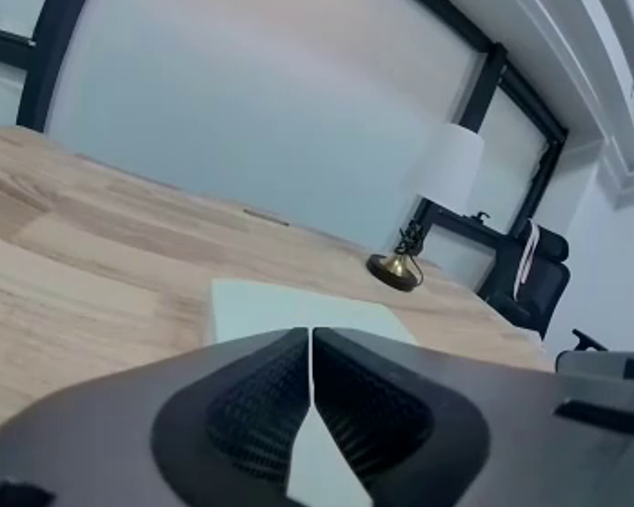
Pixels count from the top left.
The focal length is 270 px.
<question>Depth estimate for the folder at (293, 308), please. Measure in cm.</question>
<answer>28.0 cm</answer>
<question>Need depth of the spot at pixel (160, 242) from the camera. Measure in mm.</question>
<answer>360 mm</answer>
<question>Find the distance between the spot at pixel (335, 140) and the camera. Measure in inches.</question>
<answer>38.5 in</answer>
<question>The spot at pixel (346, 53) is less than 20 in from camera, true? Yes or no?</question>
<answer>No</answer>
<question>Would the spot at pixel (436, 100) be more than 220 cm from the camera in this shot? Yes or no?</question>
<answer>No</answer>
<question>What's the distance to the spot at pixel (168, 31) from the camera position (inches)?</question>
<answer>24.8 in</answer>
